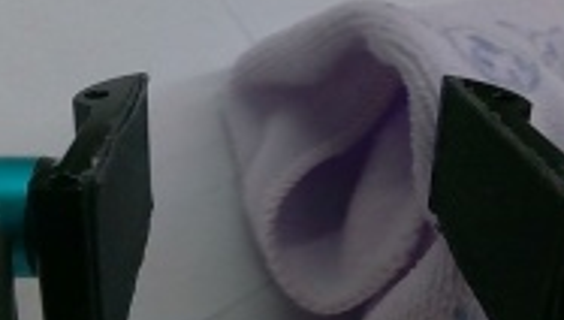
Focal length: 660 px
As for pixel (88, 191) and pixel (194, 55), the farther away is pixel (194, 55).
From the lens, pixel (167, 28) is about eighteen centimetres away.
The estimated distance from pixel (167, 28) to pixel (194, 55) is one centimetre.
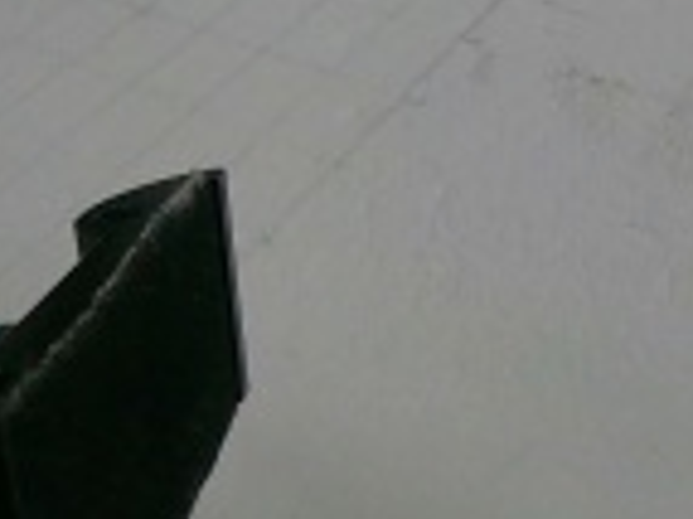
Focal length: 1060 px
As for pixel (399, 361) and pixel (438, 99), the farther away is pixel (438, 99).
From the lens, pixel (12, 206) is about twenty-three centimetres away.
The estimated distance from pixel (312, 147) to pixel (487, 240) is five centimetres.
